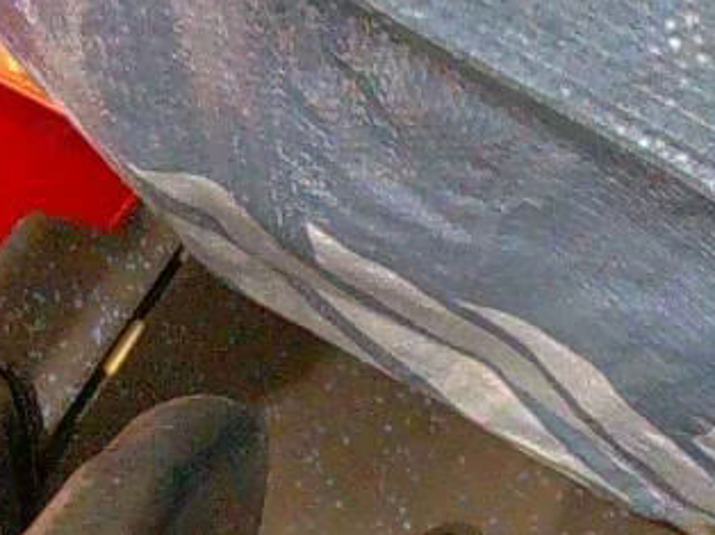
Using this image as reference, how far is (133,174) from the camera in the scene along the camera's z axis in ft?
1.123

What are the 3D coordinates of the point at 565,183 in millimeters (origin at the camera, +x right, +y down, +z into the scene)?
(39, -16, 170)

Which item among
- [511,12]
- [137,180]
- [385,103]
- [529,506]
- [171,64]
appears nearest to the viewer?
[511,12]

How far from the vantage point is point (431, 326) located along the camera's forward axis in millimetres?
315

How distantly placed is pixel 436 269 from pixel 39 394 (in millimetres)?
512

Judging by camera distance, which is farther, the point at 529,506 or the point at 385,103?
the point at 529,506

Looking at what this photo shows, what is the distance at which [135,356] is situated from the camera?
2.203 ft

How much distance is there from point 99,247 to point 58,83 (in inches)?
14.91

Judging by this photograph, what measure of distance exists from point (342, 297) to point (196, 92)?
106 mm

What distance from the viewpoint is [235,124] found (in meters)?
0.250

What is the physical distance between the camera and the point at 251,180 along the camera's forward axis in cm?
27.6

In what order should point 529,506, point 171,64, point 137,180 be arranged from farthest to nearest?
point 529,506, point 137,180, point 171,64

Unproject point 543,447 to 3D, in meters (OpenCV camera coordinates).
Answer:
(0.077, 0.074, 0.372)

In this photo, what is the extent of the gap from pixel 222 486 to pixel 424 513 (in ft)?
1.872

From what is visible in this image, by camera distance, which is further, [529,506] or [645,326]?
[529,506]

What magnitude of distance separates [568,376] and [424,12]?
0.511 ft

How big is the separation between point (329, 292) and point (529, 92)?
0.201 m

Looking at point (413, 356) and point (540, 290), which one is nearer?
point (540, 290)

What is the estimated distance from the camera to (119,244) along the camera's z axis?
0.682m

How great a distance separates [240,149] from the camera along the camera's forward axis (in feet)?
0.864

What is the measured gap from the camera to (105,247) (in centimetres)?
68.4

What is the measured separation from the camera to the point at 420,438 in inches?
24.94

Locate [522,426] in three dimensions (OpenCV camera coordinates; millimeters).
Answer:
(66, 64, 361)
